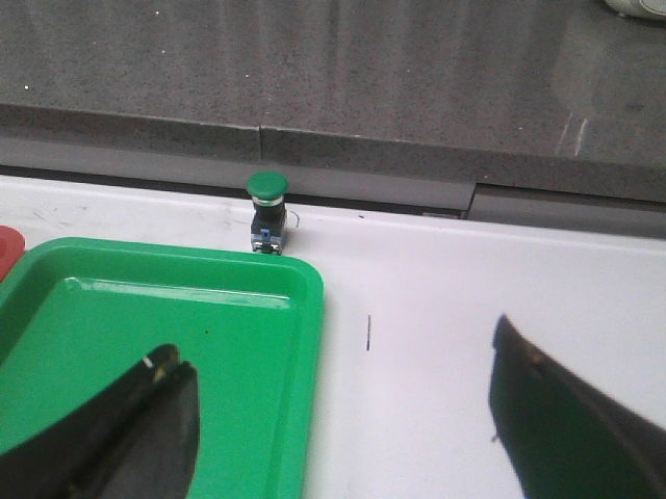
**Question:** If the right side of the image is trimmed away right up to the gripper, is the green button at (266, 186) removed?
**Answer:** no

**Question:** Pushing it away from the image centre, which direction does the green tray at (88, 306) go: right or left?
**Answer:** left

